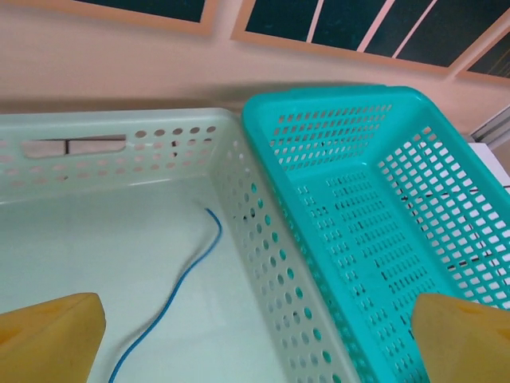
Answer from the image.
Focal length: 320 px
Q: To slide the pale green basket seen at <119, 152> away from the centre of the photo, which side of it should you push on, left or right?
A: right
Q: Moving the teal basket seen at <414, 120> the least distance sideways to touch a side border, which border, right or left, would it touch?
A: right
